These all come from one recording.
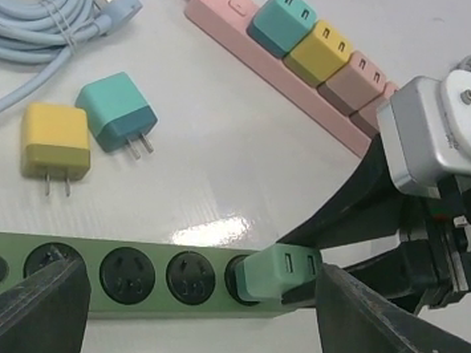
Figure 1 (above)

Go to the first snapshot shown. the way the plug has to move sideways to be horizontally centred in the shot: right.
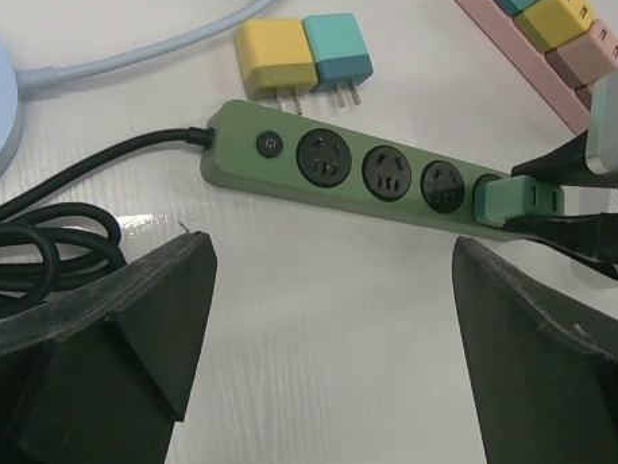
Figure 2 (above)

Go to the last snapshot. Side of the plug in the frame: right.
